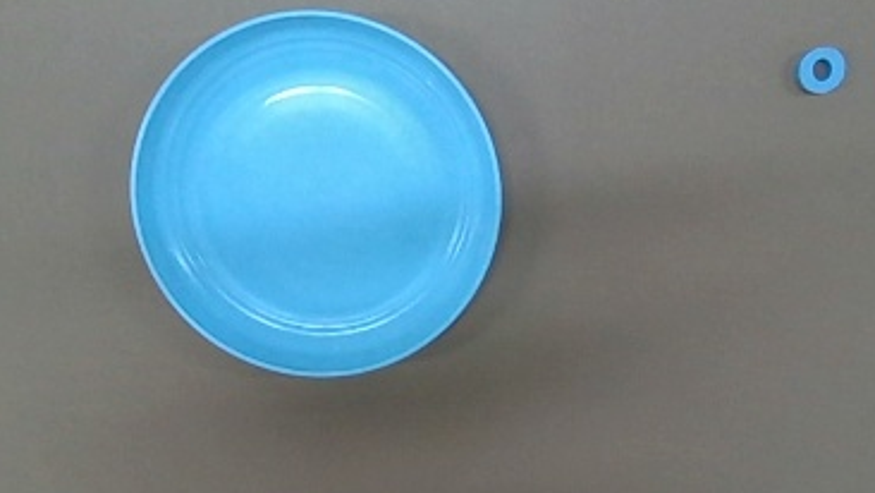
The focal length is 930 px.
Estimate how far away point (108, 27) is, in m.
0.493
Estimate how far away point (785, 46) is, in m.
0.498
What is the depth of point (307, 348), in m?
0.525
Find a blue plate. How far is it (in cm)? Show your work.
Position in the image: (319, 192)
Opposite edges: (132, 193), (500, 193)
Size in pixels = 500 - 132 = 368 px
Physical size ≈ 19.6 cm
Depth = focal length × physical size / size in pixels = 930 × 19.6 / 368 = 49.5 cm
